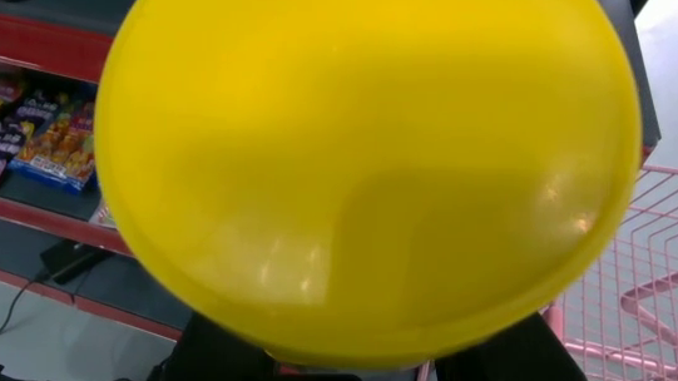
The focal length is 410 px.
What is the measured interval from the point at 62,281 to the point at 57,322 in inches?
5.41

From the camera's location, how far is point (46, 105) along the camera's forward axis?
81.3 centimetres

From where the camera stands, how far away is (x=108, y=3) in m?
0.34

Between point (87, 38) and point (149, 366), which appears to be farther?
point (149, 366)

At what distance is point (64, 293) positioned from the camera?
1022mm

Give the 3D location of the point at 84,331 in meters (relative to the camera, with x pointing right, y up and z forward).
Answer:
(-0.690, -0.383, 1.055)

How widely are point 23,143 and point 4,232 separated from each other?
19.37 inches

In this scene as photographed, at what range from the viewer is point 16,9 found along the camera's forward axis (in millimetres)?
328

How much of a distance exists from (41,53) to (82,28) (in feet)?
0.16

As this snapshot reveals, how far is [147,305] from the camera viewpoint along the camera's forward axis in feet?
3.34

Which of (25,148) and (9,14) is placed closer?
(9,14)

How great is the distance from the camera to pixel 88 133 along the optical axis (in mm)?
759

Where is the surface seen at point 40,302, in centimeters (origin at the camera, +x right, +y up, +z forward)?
(-83.8, -31.5, 108.6)

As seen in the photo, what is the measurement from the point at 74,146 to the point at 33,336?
65.9cm

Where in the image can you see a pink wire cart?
(656, 310)

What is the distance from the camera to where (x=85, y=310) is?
3.425 ft

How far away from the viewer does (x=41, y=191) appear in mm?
708
